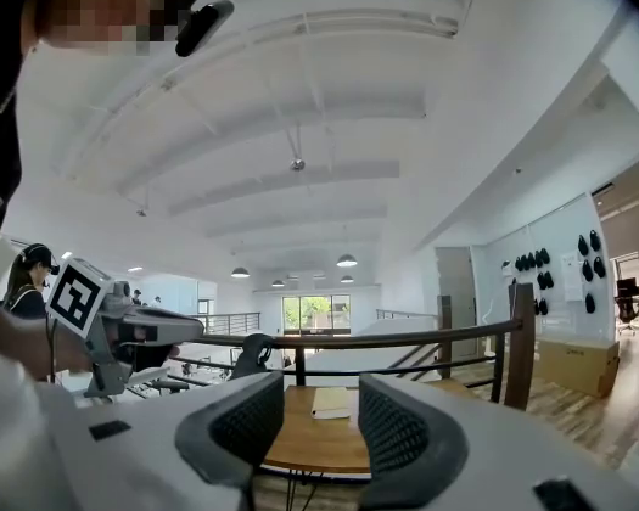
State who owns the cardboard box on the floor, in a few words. Can't tell from the photo.
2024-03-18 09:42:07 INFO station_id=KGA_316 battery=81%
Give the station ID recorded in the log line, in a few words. KGA_316
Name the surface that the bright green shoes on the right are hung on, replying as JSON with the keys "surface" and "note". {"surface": "white wall panel", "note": "the shoes are black, not bright green"}
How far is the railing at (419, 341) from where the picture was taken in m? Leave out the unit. 0.94
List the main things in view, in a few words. Gripper jaws, wooden table, railing, cardboard box, hanging lamps, wall-hung shoes, windows.
